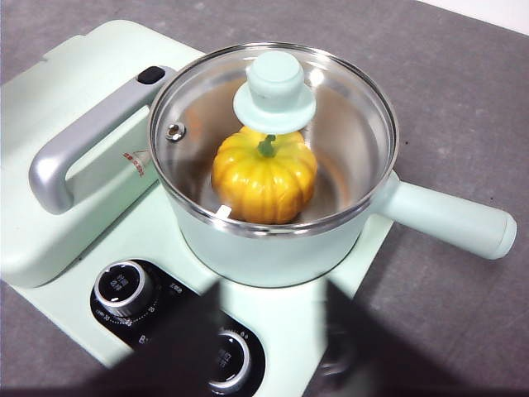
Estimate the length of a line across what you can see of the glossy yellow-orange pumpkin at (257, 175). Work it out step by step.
Physical size: about 7.5 cm
Edge pixels: (213, 171), (314, 181)
Apparent size = sqrt((314 - 213)^2 + (181 - 171)^2) = 101 px
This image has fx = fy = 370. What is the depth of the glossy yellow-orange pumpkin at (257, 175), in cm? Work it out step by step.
Distance from the camera = focal length * physical size / apparent size = 370 * 7.5 / 101 = 27.5 cm
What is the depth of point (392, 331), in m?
0.31
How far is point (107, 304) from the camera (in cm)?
24.0
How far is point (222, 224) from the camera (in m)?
0.20
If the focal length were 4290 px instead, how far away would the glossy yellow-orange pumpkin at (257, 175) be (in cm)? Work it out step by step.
Distance from the camera = focal length * physical size / apparent size = 4290 * 7.5 / 101 = 318.6 cm
